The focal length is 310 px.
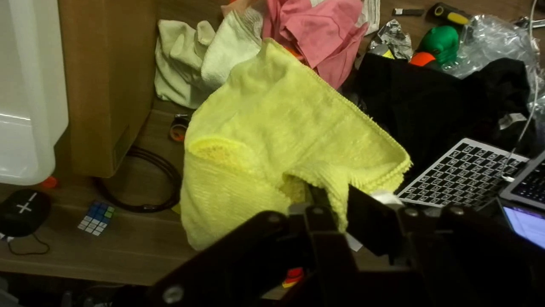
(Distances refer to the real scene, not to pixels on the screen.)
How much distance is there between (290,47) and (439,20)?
0.32 metres

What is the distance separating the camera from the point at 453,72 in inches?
23.27

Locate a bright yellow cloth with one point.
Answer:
(259, 115)

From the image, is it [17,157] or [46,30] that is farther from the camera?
[17,157]

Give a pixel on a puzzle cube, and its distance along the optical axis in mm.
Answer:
(96, 217), 797 mm

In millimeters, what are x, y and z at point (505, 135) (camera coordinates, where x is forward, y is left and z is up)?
(597, -442, 38)

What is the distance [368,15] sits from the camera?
1.941 feet

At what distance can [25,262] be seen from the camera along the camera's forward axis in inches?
37.48

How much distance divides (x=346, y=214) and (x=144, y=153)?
2.287 ft

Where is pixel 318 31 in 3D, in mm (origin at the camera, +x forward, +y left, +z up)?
(511, -73, 202)

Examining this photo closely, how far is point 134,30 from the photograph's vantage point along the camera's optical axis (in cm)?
45.0

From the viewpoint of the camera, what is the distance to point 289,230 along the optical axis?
4.74 inches

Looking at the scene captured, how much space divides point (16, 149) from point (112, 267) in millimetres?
762

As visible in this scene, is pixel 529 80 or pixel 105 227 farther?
pixel 105 227

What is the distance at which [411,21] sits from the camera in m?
0.62

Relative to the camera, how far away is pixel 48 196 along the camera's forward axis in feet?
2.65

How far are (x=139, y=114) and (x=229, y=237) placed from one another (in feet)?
1.69

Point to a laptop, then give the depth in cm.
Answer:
(532, 183), 70.4 cm

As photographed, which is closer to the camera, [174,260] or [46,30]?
[46,30]

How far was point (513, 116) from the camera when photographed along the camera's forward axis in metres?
0.56
